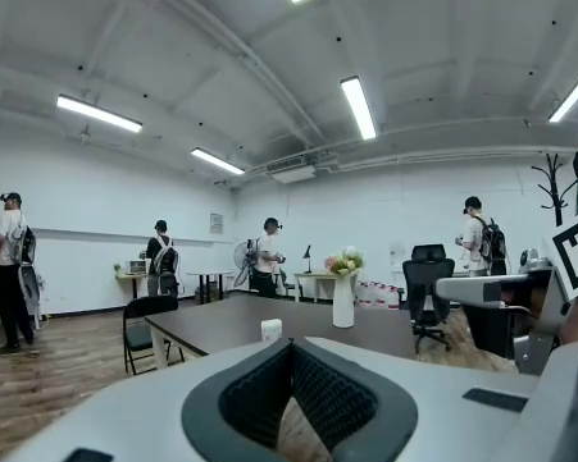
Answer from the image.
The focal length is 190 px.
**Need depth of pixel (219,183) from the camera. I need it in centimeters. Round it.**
461 cm.

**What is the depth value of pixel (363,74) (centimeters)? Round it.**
It's 219 cm away.

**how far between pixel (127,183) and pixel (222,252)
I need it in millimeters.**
Around 2703 mm.

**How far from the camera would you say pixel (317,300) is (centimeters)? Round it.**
Approximately 385 cm.

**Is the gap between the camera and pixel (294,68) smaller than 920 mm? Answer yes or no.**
No.

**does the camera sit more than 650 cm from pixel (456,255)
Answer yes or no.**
No.

